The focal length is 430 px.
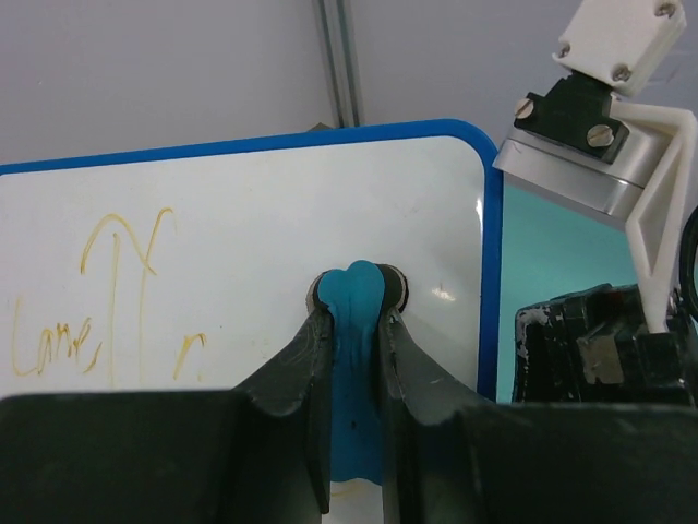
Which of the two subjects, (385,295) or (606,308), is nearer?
(606,308)

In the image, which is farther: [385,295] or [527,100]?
[385,295]

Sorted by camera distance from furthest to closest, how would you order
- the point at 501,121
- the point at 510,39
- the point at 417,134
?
the point at 501,121 → the point at 510,39 → the point at 417,134

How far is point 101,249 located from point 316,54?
0.40 m

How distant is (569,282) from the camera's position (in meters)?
0.33

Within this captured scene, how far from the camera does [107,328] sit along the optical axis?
0.732ft

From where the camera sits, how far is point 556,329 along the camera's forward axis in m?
0.10

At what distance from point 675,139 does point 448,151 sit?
0.07 m

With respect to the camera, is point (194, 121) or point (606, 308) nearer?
point (606, 308)

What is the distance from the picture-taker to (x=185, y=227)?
0.21 m

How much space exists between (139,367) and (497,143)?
14.91 inches

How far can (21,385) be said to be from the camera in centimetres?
24.0

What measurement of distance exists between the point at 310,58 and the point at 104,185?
0.36 m

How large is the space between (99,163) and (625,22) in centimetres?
24.1

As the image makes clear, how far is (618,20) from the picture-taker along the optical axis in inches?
3.78

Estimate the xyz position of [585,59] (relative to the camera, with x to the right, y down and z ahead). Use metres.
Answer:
(0.055, -0.048, 0.100)

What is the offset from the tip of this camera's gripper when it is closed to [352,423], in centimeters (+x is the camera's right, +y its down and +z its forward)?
(-0.1, 2.9, -2.2)

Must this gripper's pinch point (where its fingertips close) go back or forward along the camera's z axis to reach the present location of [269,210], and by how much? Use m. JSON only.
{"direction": "forward", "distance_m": 0.038}

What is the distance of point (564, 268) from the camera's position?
33.8 cm

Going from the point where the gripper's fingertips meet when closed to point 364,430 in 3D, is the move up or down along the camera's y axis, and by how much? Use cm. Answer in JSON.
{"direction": "down", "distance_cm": 3.0}

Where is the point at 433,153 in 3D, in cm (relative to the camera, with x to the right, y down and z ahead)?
(2.8, -3.9, 15.4)

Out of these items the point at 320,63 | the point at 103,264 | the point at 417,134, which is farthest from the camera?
the point at 320,63

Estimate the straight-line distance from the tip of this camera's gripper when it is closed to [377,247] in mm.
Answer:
29

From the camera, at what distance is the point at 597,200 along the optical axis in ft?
0.35

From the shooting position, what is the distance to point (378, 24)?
0.46 m

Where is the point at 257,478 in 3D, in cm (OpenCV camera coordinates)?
(-1.1, 2.4, 4.7)

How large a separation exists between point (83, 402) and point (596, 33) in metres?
0.12
